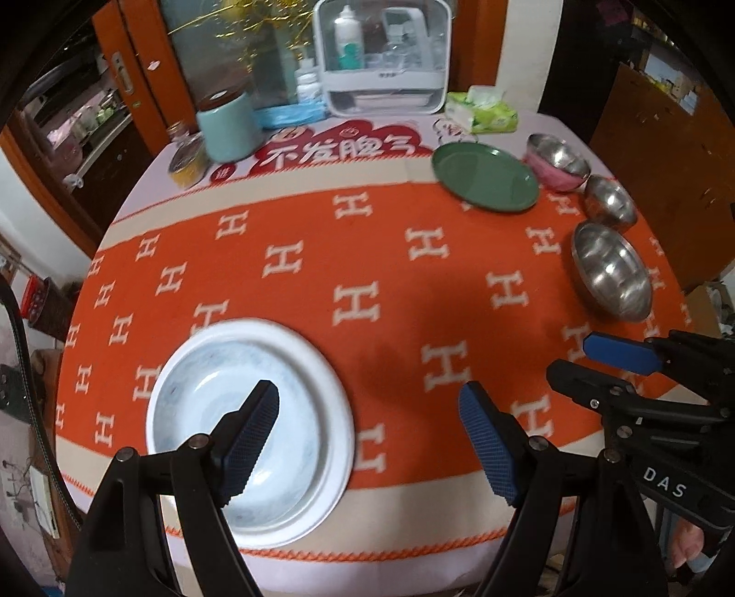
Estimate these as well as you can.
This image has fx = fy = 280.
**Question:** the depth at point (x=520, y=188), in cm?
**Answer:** 36.7 centimeters

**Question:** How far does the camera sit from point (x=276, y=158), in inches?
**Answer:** 17.2 inches

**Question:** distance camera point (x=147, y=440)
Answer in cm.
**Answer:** 21.6 centimeters

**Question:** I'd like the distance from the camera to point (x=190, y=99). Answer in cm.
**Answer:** 47.2 centimeters

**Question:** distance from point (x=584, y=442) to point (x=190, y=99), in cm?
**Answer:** 101.8 centimeters

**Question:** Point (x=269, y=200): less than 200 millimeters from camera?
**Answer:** no

